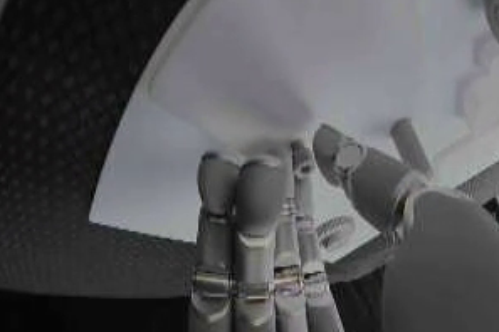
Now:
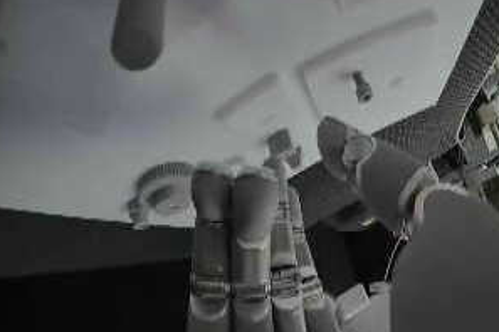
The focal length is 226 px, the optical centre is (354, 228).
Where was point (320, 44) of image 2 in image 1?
[450, 142]
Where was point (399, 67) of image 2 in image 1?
[489, 142]
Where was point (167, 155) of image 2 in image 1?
[342, 211]
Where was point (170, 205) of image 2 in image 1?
[334, 245]
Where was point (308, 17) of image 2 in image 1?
[449, 131]
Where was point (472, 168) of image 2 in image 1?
out of view
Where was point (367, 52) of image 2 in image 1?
[475, 142]
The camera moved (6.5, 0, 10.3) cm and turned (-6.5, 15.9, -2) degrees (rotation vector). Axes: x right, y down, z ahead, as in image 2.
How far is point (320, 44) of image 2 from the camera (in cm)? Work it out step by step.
Same point in image 1: (450, 142)
Lens distortion: too large to triangulate
Depth ~ 13.0 cm
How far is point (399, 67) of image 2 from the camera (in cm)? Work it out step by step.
Same point in image 1: (489, 142)
Lens distortion: too large to triangulate
Depth ~ 18.3 cm
